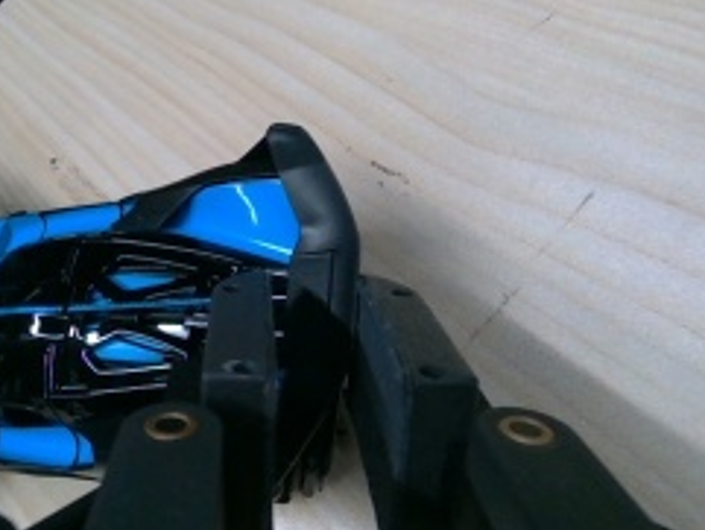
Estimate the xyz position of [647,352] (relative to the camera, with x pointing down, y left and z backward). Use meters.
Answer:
(0.016, -0.053, -0.125)

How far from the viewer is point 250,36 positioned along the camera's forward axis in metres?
0.201

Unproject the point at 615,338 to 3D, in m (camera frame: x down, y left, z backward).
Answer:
(0.014, -0.048, -0.128)

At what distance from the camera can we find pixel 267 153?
11.0cm

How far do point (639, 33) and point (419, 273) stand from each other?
0.073m

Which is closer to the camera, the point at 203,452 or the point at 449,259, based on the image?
the point at 203,452

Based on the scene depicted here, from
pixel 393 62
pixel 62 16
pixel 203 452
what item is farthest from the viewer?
pixel 62 16

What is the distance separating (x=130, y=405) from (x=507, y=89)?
113mm

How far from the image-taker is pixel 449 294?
142 millimetres

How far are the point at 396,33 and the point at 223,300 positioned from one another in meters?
0.118

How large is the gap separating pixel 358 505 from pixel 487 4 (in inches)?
5.06

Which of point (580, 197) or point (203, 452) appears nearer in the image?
point (203, 452)

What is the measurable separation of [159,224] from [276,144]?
34 mm

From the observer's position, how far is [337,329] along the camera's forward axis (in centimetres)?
9.4

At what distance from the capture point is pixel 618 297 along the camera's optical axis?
0.429ft

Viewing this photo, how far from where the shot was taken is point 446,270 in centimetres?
14.4

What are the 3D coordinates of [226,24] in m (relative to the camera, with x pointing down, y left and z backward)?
(-0.080, 0.042, -0.208)

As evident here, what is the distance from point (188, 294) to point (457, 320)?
2.24 inches

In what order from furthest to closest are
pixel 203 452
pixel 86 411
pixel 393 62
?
pixel 393 62 > pixel 86 411 > pixel 203 452

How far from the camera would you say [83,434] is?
12.3 centimetres

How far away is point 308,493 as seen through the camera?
12.5 cm

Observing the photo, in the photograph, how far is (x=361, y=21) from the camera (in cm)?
18.7

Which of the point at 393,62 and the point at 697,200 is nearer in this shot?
the point at 697,200
